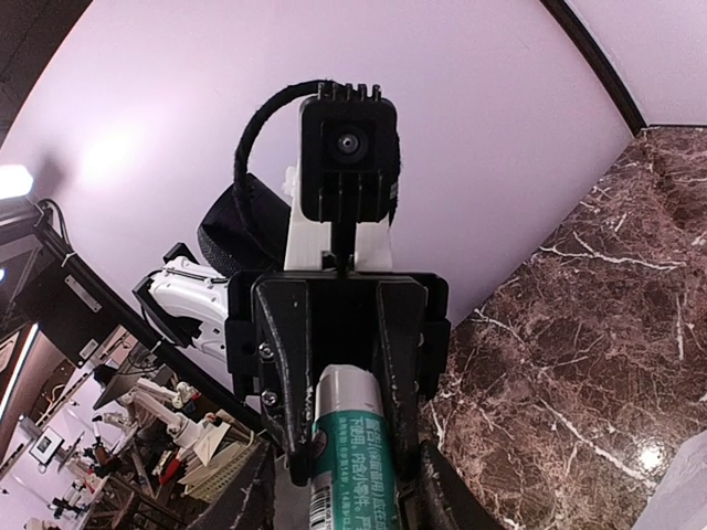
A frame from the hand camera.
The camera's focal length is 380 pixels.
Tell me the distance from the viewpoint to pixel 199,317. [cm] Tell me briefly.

The camera is separated from pixel 199,317 by 38.7 cm.

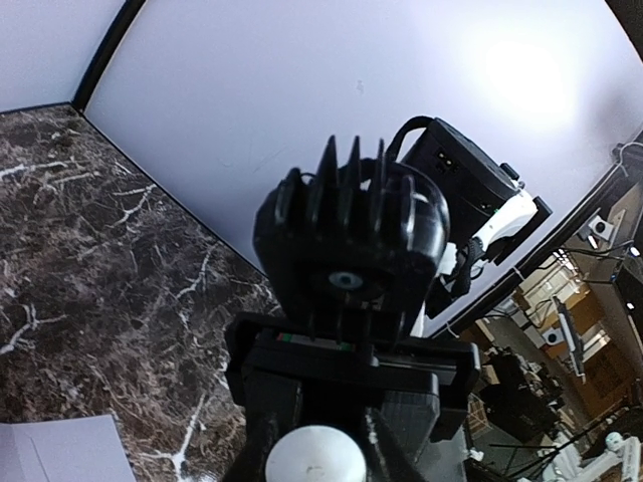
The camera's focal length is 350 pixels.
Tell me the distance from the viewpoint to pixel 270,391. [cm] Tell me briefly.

The camera is separated from pixel 270,391 by 11.6 cm.

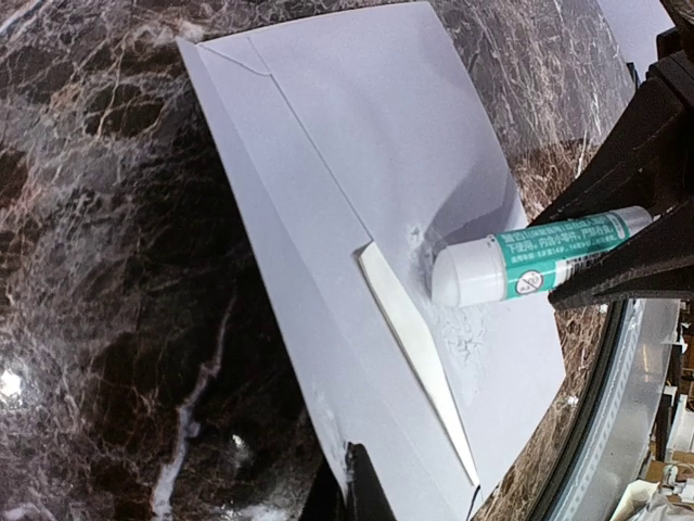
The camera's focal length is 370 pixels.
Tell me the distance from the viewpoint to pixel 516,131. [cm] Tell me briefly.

The camera is separated from pixel 516,131 by 16.5 cm.

